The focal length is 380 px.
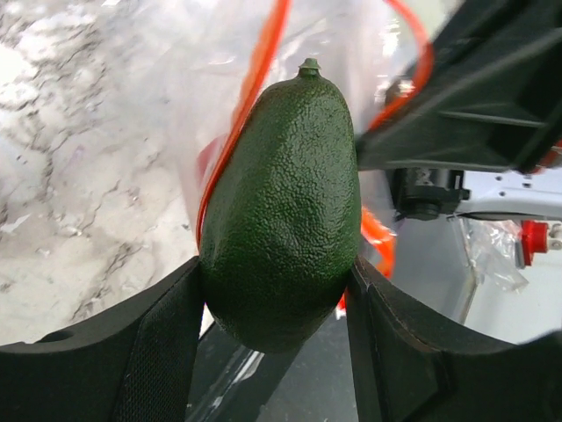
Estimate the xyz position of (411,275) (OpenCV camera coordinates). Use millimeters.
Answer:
(238, 118, 684)

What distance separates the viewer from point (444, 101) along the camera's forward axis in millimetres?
132

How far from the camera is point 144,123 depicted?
0.316 meters

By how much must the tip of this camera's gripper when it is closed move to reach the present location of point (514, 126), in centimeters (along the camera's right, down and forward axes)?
(9.9, -5.6, 0.5)

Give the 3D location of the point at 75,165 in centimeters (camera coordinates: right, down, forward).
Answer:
(-14.7, -3.2, 27.8)

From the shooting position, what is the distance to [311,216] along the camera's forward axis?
111mm

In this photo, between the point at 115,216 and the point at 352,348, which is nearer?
the point at 352,348

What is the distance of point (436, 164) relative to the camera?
155 mm

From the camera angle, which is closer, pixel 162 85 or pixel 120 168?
pixel 120 168

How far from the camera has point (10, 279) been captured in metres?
0.250

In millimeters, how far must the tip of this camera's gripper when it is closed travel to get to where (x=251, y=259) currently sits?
38

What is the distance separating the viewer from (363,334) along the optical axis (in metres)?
0.106

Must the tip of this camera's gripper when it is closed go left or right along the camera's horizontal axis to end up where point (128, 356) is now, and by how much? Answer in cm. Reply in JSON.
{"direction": "left", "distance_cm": 2.7}

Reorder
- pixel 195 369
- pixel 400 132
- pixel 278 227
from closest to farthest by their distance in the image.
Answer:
pixel 278 227, pixel 400 132, pixel 195 369

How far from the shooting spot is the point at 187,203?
1.134 feet

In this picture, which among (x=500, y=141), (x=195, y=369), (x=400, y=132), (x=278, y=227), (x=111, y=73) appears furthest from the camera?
(x=195, y=369)

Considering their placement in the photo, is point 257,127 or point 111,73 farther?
point 111,73

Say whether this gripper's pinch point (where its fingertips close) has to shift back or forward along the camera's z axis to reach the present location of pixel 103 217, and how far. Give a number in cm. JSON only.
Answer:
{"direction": "forward", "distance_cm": 14.3}

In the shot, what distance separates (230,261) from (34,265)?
0.210 meters

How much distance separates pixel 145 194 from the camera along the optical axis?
0.316 metres

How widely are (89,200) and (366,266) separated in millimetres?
234

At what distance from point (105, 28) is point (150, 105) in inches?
2.45

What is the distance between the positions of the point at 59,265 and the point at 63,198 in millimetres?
48

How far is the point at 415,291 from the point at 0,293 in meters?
0.631

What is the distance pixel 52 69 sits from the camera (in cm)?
26.6

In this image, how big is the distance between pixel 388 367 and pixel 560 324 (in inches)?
109.57

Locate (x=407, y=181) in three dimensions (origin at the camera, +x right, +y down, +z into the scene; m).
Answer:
(0.154, -0.036, 0.457)
